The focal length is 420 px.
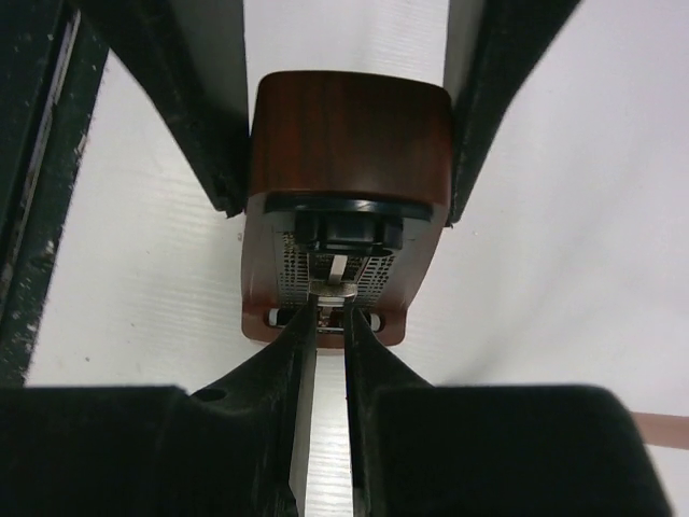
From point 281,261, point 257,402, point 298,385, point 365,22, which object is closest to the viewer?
point 257,402

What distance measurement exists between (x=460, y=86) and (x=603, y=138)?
28.2cm

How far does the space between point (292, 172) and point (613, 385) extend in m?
0.30

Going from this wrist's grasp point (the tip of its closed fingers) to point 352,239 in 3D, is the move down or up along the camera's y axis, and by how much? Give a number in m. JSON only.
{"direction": "up", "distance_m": 0.024}

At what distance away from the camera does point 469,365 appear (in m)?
0.27

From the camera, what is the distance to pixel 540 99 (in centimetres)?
30.1

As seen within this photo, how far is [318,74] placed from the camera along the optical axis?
0.261ft

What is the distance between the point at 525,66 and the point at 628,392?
0.961ft

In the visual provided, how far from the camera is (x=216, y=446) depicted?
0.153 ft

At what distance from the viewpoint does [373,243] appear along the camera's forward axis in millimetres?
87

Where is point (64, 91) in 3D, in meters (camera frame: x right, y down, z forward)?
(-0.186, -0.111, 0.274)

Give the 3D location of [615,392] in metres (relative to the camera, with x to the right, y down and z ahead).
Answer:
(0.181, 0.089, 0.282)

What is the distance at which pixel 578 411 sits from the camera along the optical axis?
0.108 ft

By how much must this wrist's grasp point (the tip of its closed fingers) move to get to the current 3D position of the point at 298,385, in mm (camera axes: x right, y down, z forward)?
(-5, 8, -54)

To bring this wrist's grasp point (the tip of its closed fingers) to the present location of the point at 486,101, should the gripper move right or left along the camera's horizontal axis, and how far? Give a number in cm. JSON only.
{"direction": "right", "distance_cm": 3.1}

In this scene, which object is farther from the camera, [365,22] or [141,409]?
[365,22]

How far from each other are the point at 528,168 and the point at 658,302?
13.1 centimetres

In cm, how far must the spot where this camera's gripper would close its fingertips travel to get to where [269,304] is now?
4.4

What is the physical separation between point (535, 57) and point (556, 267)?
249 mm

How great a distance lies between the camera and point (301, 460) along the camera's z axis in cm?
10.5

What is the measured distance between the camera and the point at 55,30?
27.5 cm

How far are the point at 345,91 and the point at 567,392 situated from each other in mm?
65

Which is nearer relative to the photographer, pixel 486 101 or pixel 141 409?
pixel 141 409

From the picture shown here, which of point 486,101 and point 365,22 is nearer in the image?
point 486,101

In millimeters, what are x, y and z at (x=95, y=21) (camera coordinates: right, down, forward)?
(-41, -39, 68)

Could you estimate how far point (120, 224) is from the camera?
0.861 ft

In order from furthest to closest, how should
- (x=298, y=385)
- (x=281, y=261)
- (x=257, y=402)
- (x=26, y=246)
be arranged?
(x=26, y=246)
(x=281, y=261)
(x=298, y=385)
(x=257, y=402)
